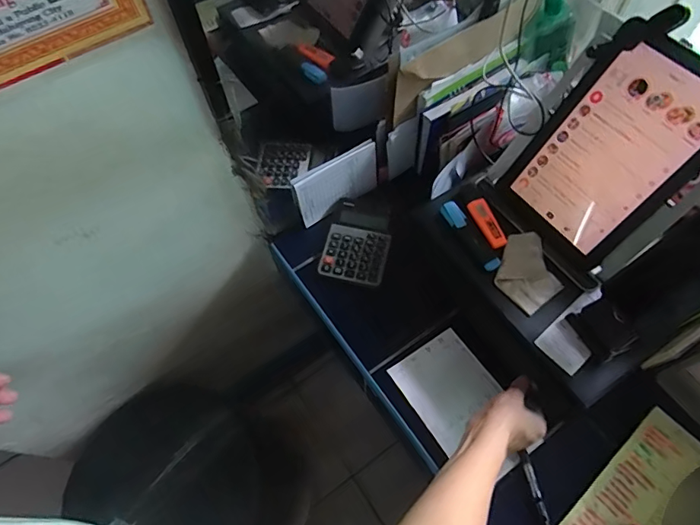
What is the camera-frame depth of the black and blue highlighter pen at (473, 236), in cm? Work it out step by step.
Edges: (443, 203), (496, 270)
Real size parallel to the image plane ≈ 11.7 cm
Size in the image = sqrt((496 - 443)^2 + (270 - 203)^2) = 85 px
Focal length ≈ 460 px
Depth = focal length * real size / size in the image = 460 * 11.7 / 85 = 63.3 cm
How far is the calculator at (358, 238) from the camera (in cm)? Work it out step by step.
Edges: (372, 198), (351, 283)
Real size parallel to the image plane ≈ 13.9 cm
Size in the image = sqrt((372 - 351)^2 + (283 - 198)^2) = 88 px
Depth = focal length * real size / size in the image = 460 * 13.9 / 88 = 72.7 cm
